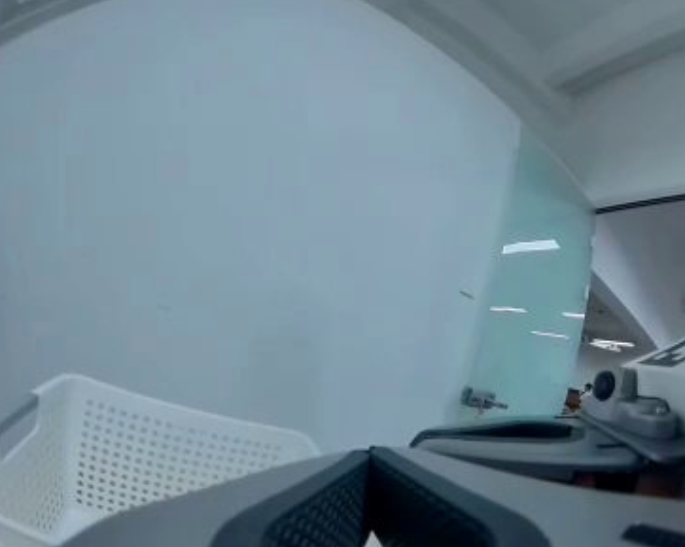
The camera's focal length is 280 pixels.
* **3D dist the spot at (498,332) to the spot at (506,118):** 1.187 m
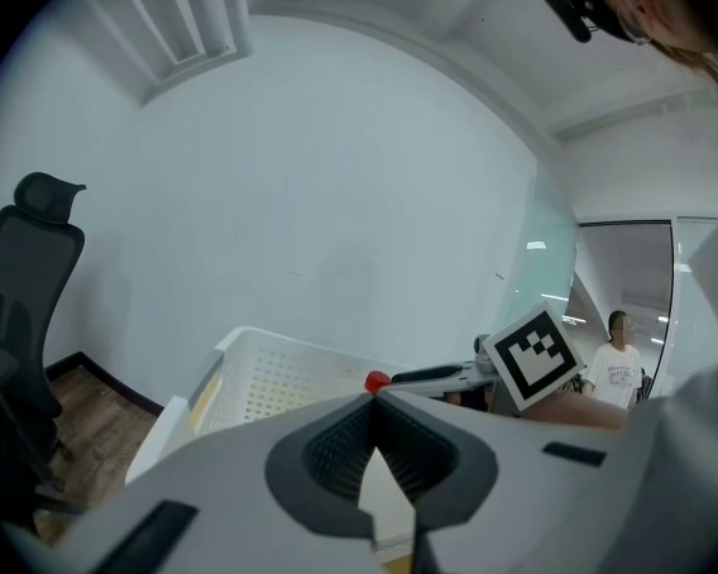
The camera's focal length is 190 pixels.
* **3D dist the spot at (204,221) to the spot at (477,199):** 1.328 m
